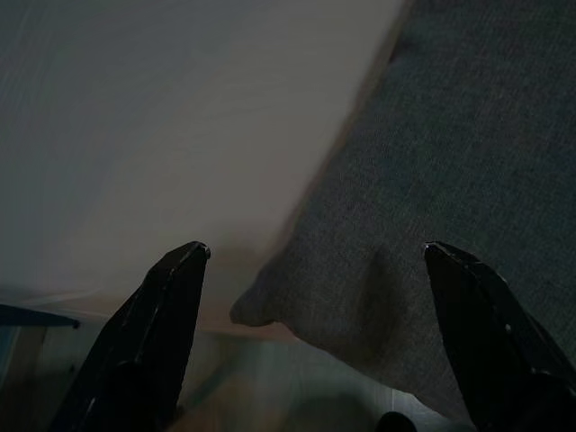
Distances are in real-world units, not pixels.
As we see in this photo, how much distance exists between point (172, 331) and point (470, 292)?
6.9 centimetres

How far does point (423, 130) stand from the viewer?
163mm

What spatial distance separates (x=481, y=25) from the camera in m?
0.171

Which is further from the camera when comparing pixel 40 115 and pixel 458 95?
pixel 40 115

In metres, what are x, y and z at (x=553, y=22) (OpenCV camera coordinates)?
(0.117, -0.084, 0.163)

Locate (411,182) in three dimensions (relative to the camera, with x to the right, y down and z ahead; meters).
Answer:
(0.052, -0.014, 0.156)

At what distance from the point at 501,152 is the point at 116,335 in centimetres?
15.0

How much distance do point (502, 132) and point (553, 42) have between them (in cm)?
4.8

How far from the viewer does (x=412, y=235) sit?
0.147 m

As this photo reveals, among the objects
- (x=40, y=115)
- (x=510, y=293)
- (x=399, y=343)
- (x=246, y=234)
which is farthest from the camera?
(x=40, y=115)

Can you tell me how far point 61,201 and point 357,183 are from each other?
0.267m

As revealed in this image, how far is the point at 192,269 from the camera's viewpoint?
9.9 cm

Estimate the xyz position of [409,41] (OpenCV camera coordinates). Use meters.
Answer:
(0.061, -0.088, 0.187)

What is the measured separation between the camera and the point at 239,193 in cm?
27.0

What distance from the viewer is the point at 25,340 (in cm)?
85.1

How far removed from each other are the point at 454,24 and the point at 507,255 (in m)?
0.115

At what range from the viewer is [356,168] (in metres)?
0.168

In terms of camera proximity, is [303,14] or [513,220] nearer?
[513,220]

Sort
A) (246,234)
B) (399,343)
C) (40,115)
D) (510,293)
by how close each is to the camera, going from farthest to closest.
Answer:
(40,115), (246,234), (399,343), (510,293)

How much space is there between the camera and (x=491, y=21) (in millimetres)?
171

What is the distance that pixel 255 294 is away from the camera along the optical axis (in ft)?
0.626

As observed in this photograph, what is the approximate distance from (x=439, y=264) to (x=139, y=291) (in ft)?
0.257
